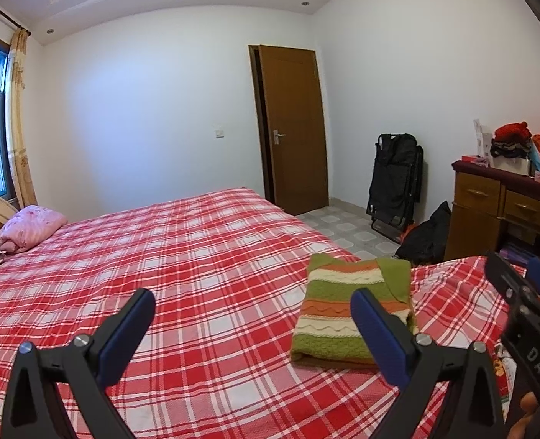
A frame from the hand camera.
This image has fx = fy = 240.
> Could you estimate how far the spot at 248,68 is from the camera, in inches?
88.2 inches
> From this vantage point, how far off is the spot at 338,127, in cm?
260.5 centimetres
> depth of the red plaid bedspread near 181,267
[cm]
62.6 centimetres
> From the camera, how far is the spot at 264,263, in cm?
62.3 centimetres
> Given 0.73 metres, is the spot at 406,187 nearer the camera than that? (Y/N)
N
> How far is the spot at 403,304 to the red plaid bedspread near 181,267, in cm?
56.4 centimetres
